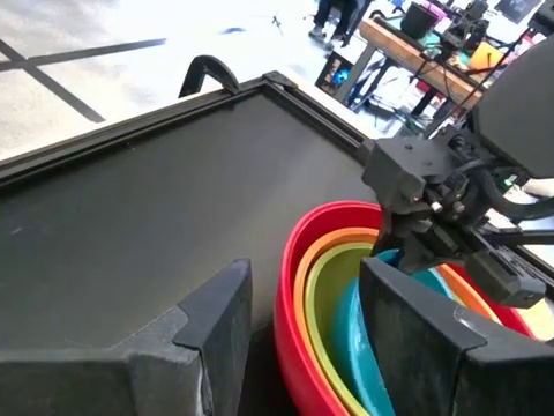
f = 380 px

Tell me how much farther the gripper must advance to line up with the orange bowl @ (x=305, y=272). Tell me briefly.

About 17.7 cm along the axis.

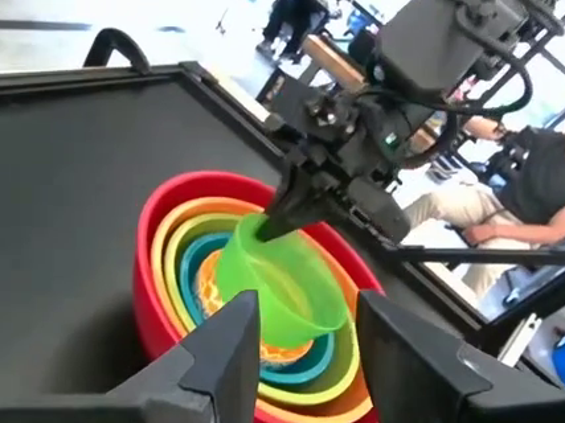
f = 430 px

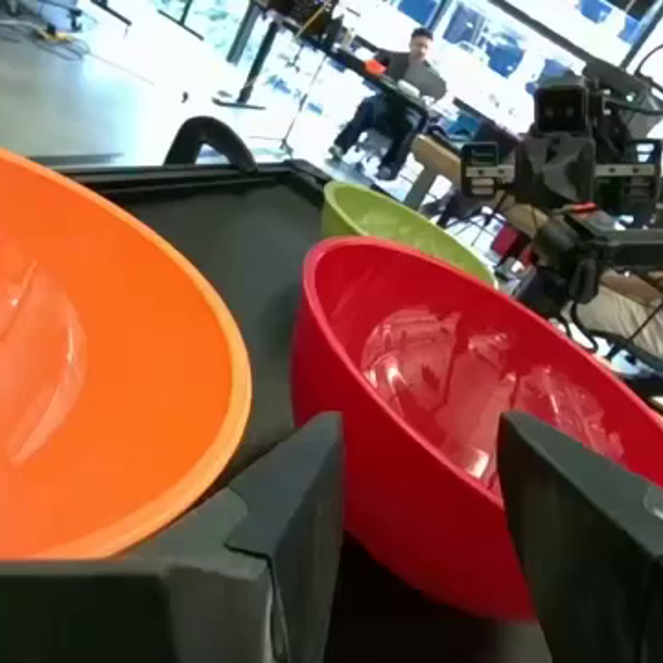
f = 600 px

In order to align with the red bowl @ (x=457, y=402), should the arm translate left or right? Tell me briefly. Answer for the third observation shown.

Right, judging by the image.

